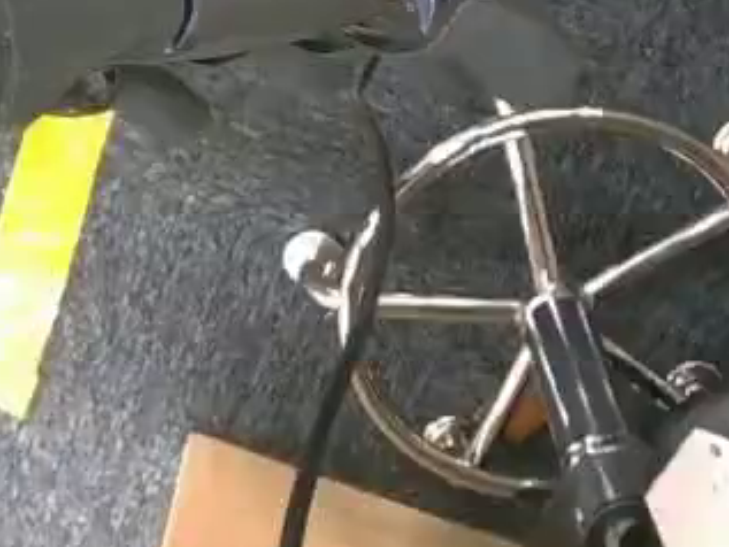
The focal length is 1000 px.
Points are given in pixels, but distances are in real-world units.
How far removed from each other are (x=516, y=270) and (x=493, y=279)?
0.02 m

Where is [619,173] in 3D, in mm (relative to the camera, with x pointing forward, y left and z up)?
(764, -191, 75)

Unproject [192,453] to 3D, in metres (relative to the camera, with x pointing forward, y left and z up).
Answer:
(0.823, 0.144, -0.150)

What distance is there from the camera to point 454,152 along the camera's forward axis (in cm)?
64.9

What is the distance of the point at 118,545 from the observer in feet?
2.90

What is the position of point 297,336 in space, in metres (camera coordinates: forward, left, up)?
(0.809, 0.055, -0.052)

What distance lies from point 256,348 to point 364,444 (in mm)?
129

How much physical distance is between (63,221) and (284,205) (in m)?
0.17

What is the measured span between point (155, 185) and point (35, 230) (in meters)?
0.10

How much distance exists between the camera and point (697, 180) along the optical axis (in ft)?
2.52

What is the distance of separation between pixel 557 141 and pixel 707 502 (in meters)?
0.63

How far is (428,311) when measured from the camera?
2.366 feet

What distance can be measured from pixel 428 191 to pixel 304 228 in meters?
0.10

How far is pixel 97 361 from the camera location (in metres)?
0.81

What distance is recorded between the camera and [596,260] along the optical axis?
0.79 metres

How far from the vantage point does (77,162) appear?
2.427ft

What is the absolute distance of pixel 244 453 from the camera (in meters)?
0.84

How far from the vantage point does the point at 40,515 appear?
2.845 ft
